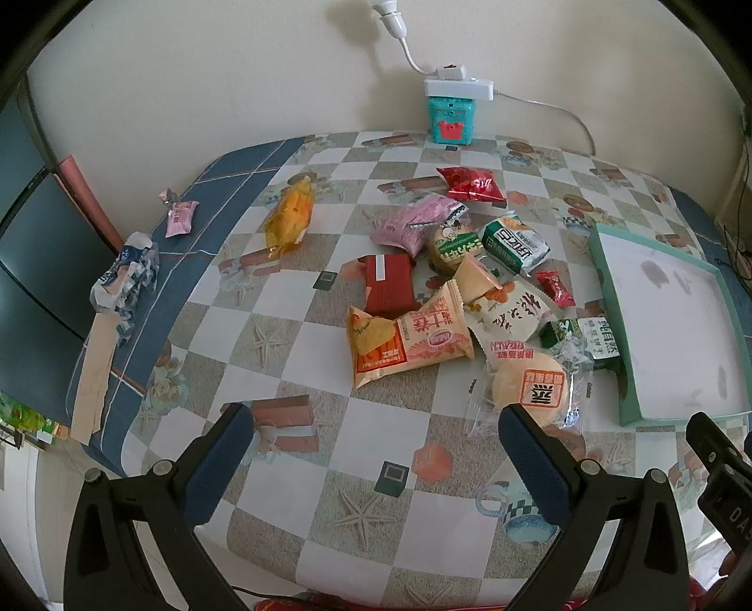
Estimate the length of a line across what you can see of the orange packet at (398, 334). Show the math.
Physical span ≈ 9.1 cm
Opposite edges: (351, 347), (463, 318)
Apparent span = sqrt((463 - 351)^2 + (347 - 318)^2) = 116 px
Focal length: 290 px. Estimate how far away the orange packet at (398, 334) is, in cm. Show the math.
Depth = focal length * physical span / apparent span = 290 * 9.1 / 116 = 22.8 cm
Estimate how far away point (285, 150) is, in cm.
50.4
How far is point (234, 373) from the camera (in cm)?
25.3
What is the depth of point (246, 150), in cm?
56.2
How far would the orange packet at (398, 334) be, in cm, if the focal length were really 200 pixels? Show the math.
Depth = focal length * physical span / apparent span = 200 * 9.1 / 116 = 15.7 cm
